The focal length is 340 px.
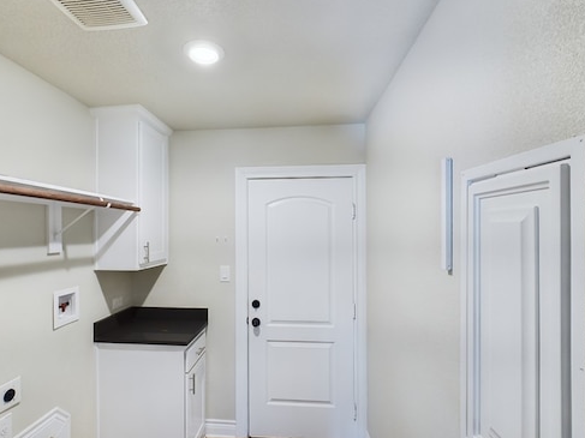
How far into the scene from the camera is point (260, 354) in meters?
2.51

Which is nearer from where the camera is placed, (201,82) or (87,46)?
(87,46)

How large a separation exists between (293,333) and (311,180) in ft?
3.77

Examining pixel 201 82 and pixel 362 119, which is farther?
pixel 362 119

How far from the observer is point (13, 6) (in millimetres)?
1190

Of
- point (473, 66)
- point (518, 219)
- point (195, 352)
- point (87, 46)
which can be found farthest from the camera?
point (195, 352)

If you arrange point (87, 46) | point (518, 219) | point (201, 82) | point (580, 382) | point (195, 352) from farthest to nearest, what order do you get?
point (195, 352)
point (201, 82)
point (87, 46)
point (518, 219)
point (580, 382)

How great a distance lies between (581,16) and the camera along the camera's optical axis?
671 millimetres

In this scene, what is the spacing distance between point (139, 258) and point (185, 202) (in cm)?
64

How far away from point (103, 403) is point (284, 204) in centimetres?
182

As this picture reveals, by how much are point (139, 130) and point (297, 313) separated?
5.49 feet

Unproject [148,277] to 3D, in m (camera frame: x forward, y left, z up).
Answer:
(2.55, 1.14, -0.47)

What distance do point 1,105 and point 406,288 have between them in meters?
2.02

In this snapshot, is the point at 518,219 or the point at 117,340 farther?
the point at 117,340

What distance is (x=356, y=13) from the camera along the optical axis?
4.38 ft

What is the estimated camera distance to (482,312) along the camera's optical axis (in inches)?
36.0

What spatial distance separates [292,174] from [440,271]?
1529 mm

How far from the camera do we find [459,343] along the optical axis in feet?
3.46

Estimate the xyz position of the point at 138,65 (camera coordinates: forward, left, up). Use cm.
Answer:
(163, 74, 73)

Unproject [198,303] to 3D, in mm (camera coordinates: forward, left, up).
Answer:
(2536, 731, -655)

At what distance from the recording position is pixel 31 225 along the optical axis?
1590 millimetres

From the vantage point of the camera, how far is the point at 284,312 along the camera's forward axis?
2.52 metres

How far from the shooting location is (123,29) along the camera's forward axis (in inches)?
52.9
